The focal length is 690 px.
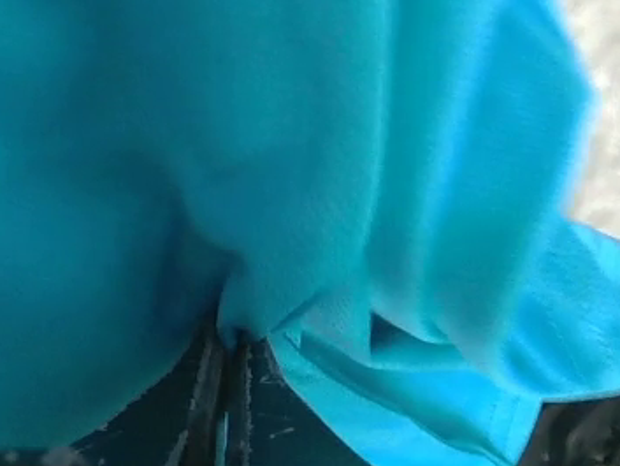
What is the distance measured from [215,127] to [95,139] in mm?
22

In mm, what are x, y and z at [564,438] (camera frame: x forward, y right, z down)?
(300, 109, 88)

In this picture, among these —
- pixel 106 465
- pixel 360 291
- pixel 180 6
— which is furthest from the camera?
pixel 360 291

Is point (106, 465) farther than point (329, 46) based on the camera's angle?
No

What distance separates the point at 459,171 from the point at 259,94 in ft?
0.147

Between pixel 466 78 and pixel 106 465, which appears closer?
pixel 106 465

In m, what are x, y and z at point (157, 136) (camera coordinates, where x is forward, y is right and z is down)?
(0.129, -0.029, -0.018)

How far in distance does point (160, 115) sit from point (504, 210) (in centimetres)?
7.1

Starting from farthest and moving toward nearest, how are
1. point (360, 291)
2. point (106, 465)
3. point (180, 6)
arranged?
point (360, 291)
point (180, 6)
point (106, 465)

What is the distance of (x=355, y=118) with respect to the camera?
12.9 cm

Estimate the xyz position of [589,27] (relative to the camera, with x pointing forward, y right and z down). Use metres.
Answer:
(0.208, 0.081, -0.060)

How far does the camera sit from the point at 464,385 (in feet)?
0.693

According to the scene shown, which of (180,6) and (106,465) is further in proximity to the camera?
(180,6)

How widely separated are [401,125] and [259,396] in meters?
0.064

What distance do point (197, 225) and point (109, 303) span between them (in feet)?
0.077

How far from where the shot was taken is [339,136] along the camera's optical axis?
0.129 m

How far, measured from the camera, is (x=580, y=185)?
240 millimetres

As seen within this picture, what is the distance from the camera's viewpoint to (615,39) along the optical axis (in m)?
0.220

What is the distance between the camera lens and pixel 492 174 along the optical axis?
0.144 metres

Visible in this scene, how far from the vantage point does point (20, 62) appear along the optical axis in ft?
0.366

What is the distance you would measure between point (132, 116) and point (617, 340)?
0.117 m

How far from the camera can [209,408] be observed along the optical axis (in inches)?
3.71

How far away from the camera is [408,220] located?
0.460 feet
